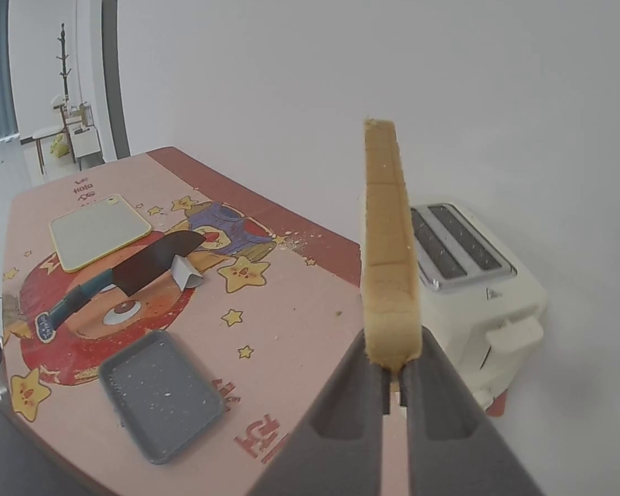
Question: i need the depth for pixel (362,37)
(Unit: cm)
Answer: Roughly 35.0 centimeters.

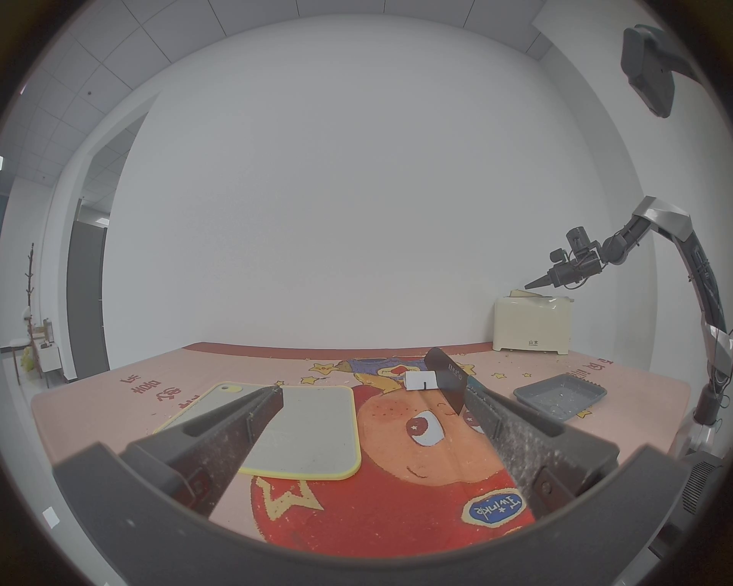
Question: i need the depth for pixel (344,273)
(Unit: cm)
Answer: Roughly 60.0 centimeters.

